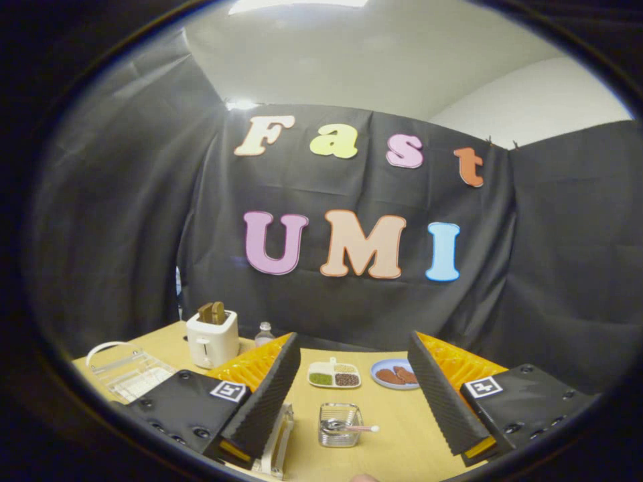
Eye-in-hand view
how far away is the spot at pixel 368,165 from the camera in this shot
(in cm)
100.0
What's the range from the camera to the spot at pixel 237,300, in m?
0.936
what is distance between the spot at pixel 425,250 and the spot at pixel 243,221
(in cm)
85.6
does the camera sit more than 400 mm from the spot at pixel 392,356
Yes
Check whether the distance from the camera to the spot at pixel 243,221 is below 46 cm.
No
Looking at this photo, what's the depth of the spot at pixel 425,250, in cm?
90.5
